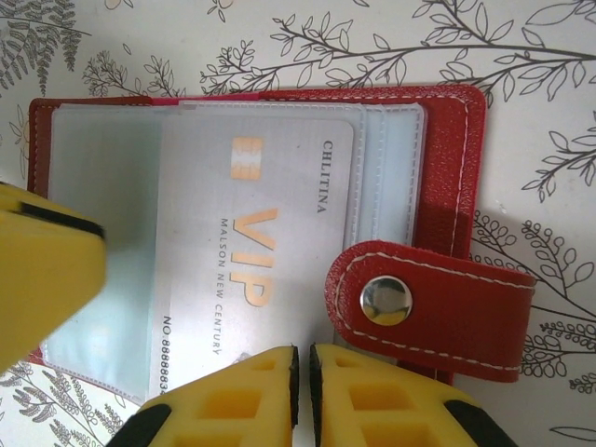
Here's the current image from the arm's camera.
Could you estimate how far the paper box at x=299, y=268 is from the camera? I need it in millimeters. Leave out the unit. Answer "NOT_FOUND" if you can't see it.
NOT_FOUND

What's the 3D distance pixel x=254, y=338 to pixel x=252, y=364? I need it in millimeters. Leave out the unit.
20

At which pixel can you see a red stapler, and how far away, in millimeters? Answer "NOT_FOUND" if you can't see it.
NOT_FOUND

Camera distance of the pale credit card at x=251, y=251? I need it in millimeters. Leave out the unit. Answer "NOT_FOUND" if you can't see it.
97

